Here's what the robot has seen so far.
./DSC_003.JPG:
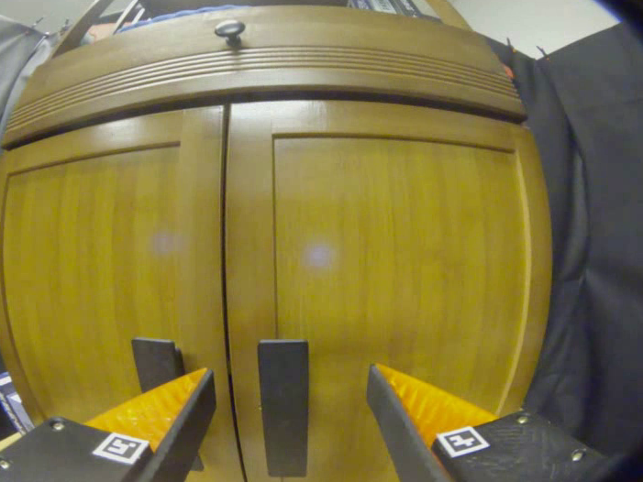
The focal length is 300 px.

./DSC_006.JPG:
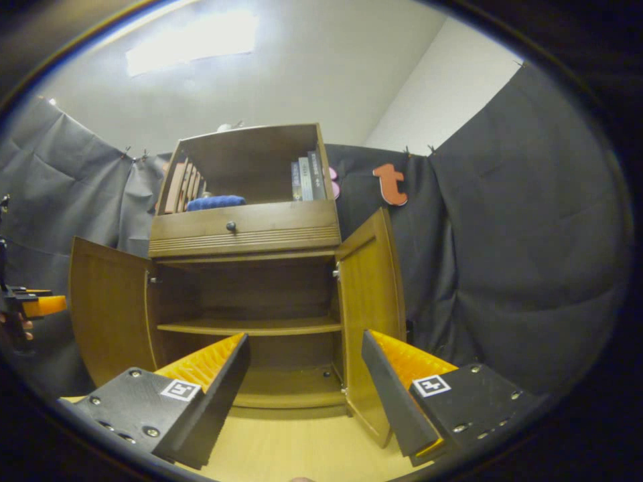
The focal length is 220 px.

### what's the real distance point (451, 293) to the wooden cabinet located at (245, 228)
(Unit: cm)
107.3 centimeters

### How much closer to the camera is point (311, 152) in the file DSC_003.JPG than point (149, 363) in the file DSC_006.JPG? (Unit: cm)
11.8 centimeters

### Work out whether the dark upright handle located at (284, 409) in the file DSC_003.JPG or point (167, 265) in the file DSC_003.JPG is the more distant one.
point (167, 265) in the file DSC_003.JPG

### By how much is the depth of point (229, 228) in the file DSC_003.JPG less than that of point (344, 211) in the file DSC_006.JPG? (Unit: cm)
84.7 centimeters

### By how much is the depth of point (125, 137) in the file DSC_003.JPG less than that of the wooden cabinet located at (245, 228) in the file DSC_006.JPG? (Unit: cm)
33.7 centimeters

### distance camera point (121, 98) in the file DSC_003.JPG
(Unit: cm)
18.0 centimeters

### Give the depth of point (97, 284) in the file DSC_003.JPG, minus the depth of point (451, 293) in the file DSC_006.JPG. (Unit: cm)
-79.5 centimeters

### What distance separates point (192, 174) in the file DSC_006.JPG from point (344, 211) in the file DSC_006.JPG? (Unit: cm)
75.0 centimeters

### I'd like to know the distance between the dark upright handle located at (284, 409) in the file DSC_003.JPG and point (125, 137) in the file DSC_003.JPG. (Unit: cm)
26.2 centimeters

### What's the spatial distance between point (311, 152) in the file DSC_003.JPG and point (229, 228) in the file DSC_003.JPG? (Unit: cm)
8.2 centimeters

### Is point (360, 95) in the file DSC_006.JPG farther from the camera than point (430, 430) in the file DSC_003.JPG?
yes

